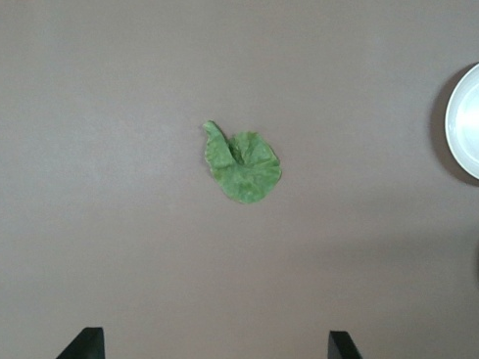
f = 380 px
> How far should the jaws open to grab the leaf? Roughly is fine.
approximately 0.10m
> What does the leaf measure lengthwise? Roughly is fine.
approximately 0.14m
